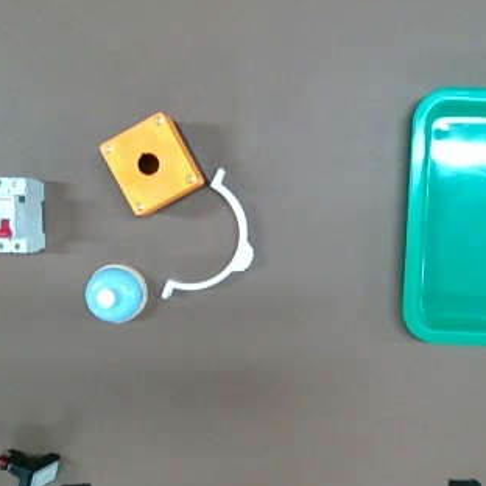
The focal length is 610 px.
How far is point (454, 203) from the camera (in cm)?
64.4
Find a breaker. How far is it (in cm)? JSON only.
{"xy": [11, 212], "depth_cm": 60.1}
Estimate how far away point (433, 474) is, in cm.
67.9
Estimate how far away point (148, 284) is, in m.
0.667
